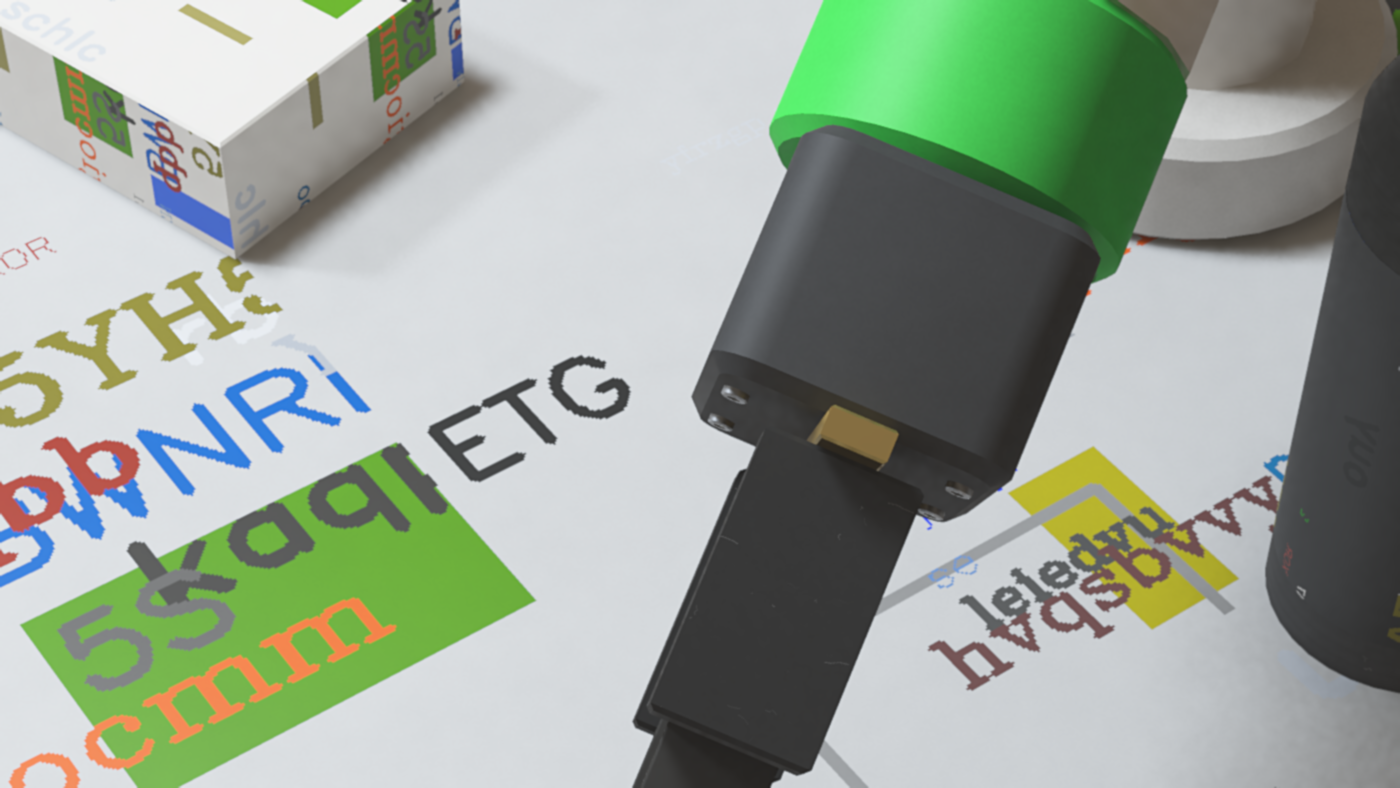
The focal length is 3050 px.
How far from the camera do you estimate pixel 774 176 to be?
83.0 cm

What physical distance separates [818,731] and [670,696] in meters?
0.025

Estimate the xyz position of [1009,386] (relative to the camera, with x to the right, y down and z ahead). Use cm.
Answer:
(5.3, -0.1, 51.8)

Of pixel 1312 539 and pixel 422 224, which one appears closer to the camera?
pixel 1312 539

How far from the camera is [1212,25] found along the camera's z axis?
2.582 feet

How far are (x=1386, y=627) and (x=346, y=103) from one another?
307 mm

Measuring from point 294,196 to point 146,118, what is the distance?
0.151 ft

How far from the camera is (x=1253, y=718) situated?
69.9 cm

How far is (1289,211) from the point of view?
80.8 cm

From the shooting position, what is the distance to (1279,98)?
80.0cm

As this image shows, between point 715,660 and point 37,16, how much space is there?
1.249ft

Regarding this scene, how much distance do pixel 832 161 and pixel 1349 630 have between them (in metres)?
0.235

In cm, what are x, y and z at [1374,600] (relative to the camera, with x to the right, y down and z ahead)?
(15.2, 4.7, 68.7)

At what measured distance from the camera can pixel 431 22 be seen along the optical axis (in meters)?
0.829

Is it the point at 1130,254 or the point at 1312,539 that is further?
the point at 1130,254

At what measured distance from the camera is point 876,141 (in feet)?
1.724

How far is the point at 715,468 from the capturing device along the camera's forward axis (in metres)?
0.753

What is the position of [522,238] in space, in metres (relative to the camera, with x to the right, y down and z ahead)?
(-0.047, -0.041, 0.811)

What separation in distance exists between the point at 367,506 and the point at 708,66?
0.189 metres

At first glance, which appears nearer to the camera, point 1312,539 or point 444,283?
point 1312,539

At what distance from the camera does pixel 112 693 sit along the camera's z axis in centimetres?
70.2
